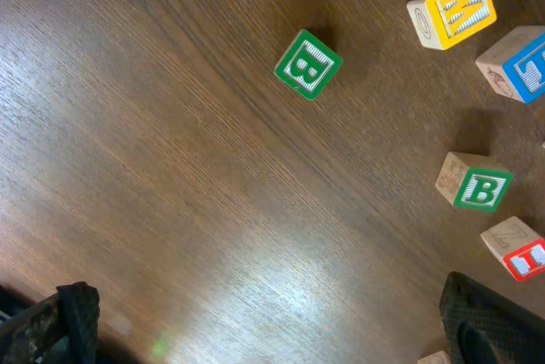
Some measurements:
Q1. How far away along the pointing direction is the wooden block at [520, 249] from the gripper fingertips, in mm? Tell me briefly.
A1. Approximately 120 mm.

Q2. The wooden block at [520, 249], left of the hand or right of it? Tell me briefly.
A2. It's right for the wooden block at [520, 249].

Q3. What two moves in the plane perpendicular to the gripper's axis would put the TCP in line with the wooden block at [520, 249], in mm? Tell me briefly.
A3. You'd move 190 mm to the right and 75 mm down.

